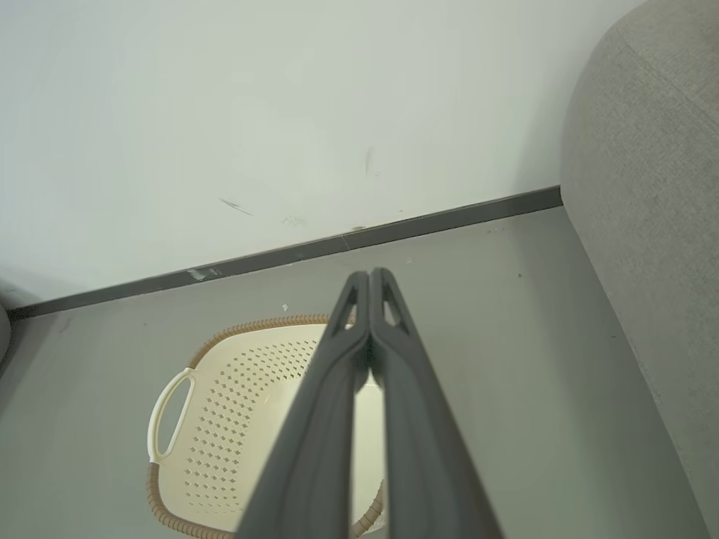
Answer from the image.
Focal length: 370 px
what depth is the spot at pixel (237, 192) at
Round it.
Maybe 60 cm.

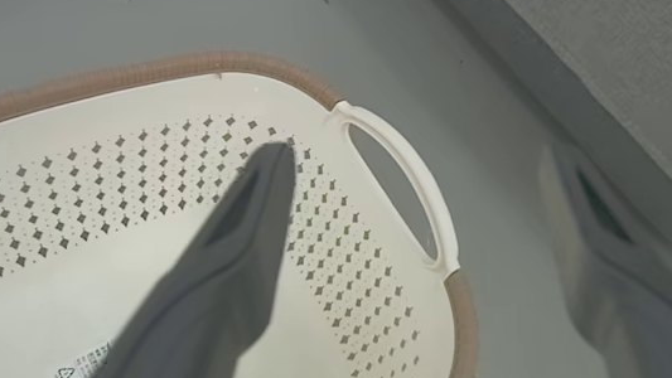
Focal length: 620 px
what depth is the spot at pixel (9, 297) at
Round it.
Maybe 40 cm.

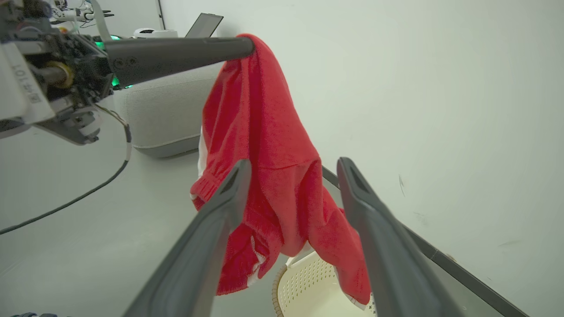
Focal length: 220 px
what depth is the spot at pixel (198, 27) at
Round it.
Maybe 113 cm.

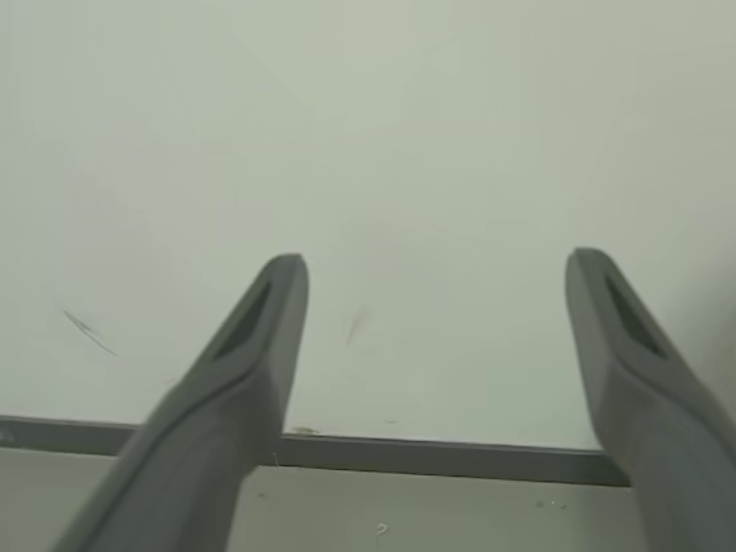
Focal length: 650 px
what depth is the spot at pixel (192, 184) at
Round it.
Maybe 48 cm.

